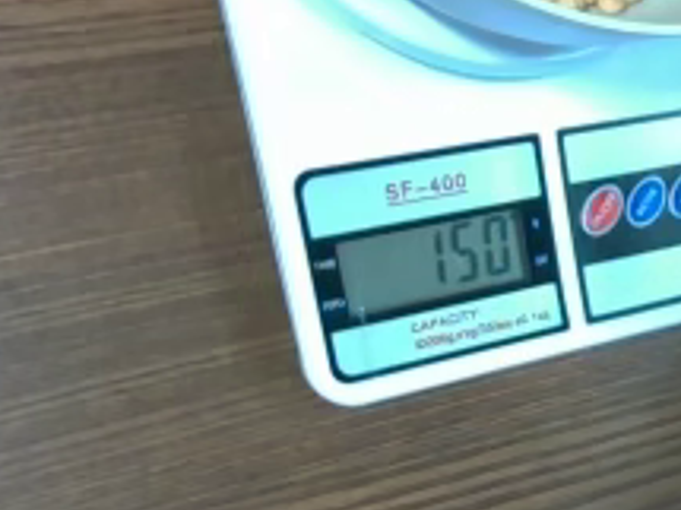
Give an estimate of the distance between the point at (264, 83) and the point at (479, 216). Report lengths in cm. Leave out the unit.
6.4
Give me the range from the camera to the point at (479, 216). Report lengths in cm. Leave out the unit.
27.9
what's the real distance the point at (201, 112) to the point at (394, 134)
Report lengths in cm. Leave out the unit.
5.1
